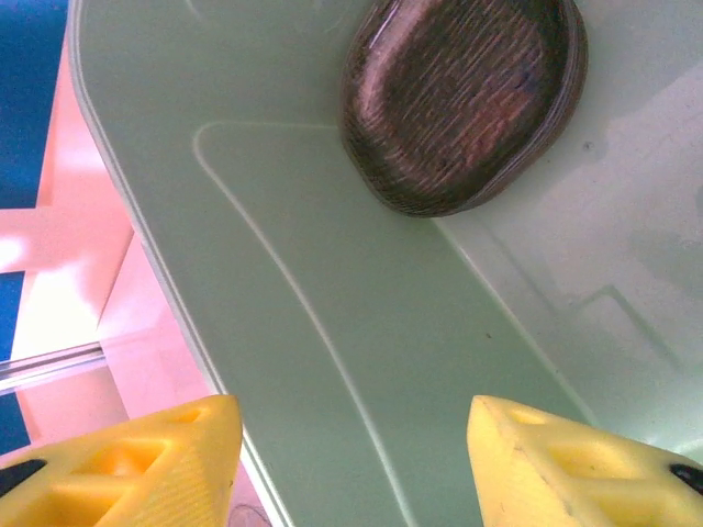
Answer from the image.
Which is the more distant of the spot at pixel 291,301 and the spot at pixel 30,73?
the spot at pixel 30,73
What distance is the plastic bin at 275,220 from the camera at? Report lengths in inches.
~8.8 in
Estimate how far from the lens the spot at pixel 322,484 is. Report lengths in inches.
~6.1 in
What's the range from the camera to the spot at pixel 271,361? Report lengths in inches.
~6.8 in
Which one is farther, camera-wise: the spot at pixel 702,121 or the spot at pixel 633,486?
the spot at pixel 702,121
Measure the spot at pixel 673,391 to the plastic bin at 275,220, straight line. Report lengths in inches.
~9.0 in
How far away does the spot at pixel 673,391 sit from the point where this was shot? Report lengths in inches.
~8.9 in
